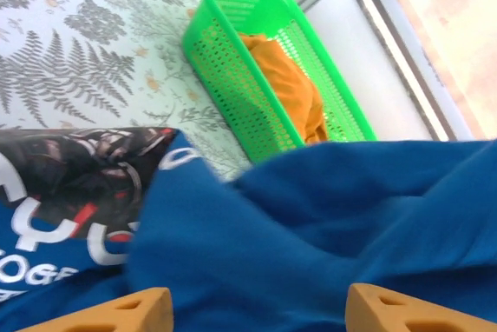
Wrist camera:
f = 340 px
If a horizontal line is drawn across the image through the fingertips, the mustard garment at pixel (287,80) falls above it.
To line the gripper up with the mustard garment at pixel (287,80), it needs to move 4.0 cm right.
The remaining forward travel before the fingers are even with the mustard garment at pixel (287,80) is 38.6 cm.
